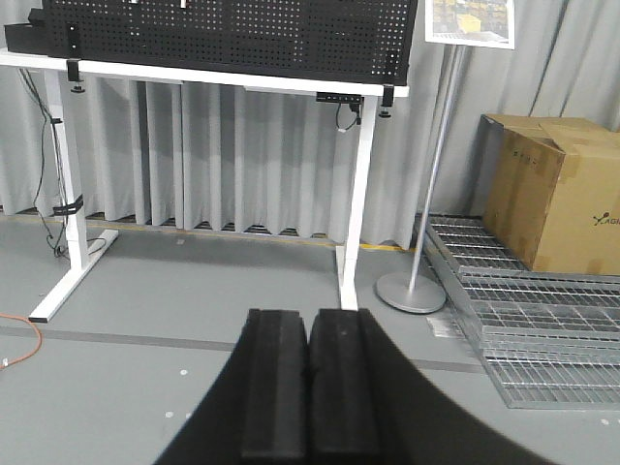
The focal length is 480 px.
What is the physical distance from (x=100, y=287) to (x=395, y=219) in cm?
132.1

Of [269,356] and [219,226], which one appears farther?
[219,226]

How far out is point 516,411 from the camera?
1410 mm

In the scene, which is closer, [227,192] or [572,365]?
[572,365]

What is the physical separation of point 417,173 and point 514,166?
42.0 cm

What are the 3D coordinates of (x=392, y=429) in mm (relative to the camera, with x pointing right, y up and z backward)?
(13, -34, -77)

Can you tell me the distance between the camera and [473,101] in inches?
87.29

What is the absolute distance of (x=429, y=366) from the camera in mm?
1557

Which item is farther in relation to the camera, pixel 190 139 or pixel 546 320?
pixel 190 139

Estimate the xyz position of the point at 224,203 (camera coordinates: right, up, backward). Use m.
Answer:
(-0.405, 0.065, -2.288)

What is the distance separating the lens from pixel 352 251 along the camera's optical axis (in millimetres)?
1844

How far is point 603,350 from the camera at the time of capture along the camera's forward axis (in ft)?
5.284

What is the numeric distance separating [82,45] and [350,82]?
744 millimetres

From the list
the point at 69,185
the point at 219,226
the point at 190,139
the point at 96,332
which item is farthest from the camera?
the point at 219,226

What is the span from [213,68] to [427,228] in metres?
1.252

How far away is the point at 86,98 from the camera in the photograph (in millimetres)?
2108

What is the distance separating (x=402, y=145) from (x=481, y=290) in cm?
73.5

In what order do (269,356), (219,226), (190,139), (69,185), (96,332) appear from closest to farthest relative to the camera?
(269,356)
(96,332)
(69,185)
(190,139)
(219,226)

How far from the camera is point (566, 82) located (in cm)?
219.3

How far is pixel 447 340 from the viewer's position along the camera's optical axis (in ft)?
5.564

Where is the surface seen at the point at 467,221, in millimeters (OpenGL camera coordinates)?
(734, -17, -2232)

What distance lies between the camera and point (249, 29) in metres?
1.319

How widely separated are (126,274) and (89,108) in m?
0.768
